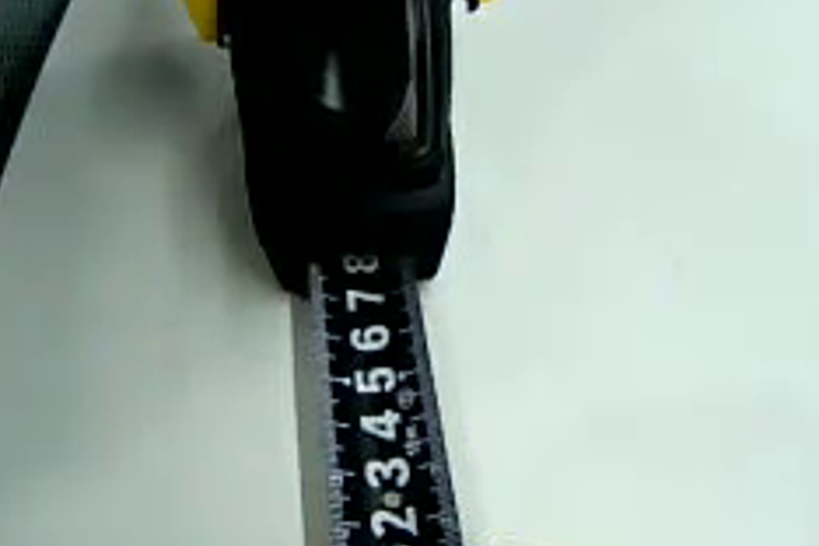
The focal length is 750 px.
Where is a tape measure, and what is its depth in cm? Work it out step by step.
Pixel: (393, 509)
Edges: (326, 458), (444, 443)
Apparent span = sqrt((444 - 326)^2 + (458 - 443)^2) = 119 px
Actual span ≈ 2.2 cm
Distance from the camera = focal length * actual span / apparent span = 750 * 2.2 / 119 = 13.9 cm
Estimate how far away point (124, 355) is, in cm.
15.9
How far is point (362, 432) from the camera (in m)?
0.137
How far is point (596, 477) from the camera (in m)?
0.139
